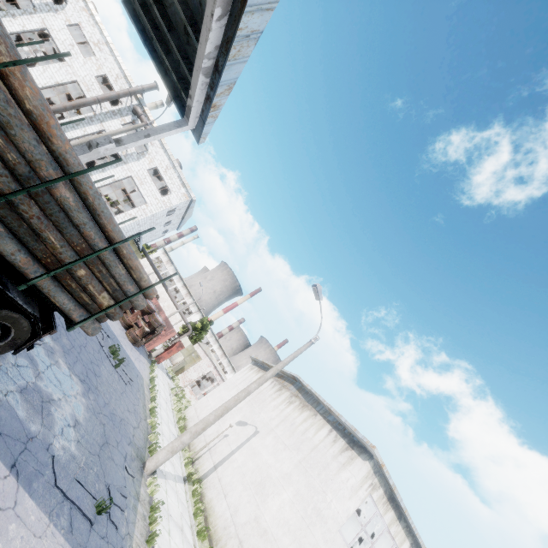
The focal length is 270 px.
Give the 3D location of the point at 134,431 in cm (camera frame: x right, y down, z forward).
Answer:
(-597, 674, 1175)

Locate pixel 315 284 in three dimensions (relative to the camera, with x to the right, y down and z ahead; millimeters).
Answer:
(2080, 536, 13727)

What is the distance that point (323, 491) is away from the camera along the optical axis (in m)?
12.3

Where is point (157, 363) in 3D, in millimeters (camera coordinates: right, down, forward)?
(-11850, 9072, 27781)

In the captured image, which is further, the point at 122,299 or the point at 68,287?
the point at 122,299

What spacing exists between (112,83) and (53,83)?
460cm

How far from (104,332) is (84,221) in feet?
44.1

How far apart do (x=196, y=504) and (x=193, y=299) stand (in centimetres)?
5663

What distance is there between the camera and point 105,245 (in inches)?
218

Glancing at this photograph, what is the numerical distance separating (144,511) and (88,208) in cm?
940

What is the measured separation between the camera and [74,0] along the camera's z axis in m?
24.4

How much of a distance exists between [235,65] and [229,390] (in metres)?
23.5

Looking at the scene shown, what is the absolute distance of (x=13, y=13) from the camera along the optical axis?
2266 cm

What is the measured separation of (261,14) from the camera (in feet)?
20.4

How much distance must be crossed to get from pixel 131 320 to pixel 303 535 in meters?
18.8

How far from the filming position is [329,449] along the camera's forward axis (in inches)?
555

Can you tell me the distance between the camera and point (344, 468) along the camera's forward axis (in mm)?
12742

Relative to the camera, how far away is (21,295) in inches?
217

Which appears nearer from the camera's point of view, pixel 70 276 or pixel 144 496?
pixel 70 276

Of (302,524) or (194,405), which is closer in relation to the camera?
(302,524)

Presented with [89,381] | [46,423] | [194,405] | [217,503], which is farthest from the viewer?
[194,405]

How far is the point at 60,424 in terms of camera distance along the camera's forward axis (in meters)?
7.08

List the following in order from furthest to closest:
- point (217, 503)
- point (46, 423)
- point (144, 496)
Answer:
point (217, 503), point (144, 496), point (46, 423)
